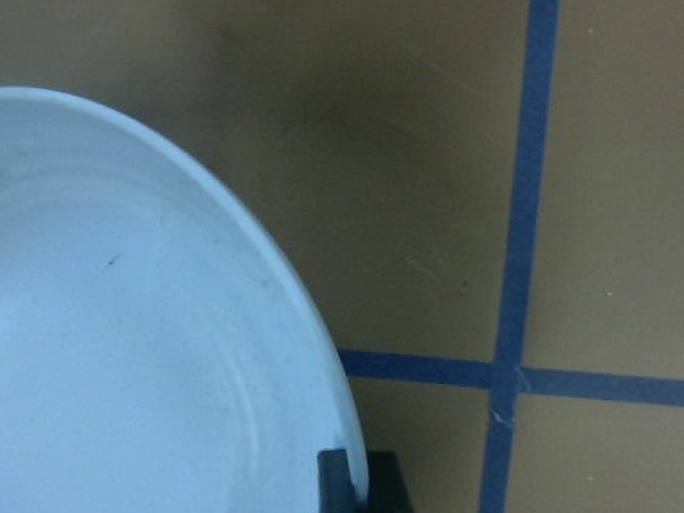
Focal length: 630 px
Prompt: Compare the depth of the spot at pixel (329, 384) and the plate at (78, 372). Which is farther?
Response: plate at (78, 372)

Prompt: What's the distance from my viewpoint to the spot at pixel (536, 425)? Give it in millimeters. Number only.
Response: 234

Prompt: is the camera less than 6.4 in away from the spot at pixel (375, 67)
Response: no

